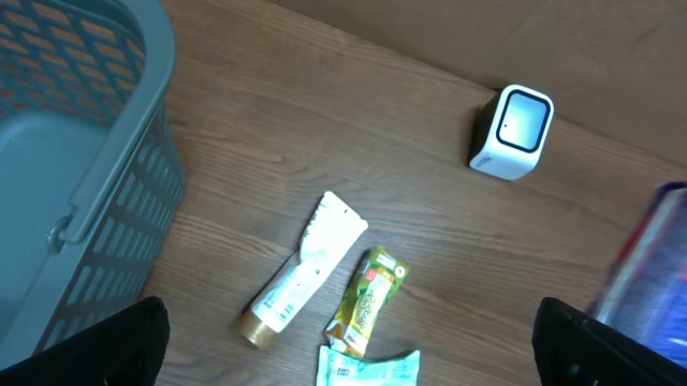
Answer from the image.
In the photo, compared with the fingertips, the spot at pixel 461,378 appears lower.
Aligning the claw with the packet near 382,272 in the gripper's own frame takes 4.8 centimeters right and 21.5 centimeters down.
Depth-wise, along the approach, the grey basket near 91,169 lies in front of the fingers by 11.0 centimeters.
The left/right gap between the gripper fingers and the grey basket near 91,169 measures 14.2 centimeters left.
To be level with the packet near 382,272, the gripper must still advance 28.6 centimeters.
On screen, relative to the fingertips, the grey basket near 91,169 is higher.
